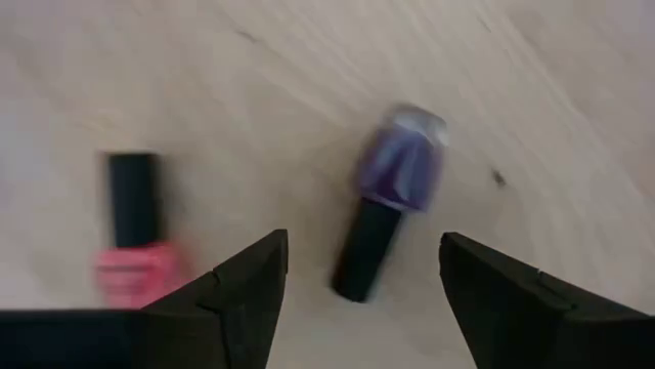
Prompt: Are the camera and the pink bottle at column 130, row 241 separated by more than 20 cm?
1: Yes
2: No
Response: 2

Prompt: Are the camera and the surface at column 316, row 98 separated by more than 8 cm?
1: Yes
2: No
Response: 1

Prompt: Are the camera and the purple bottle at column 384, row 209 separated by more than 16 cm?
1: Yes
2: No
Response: 2

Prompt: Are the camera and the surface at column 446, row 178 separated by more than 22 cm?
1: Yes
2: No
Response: 2

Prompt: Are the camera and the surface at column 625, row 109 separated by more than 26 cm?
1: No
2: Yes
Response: 1

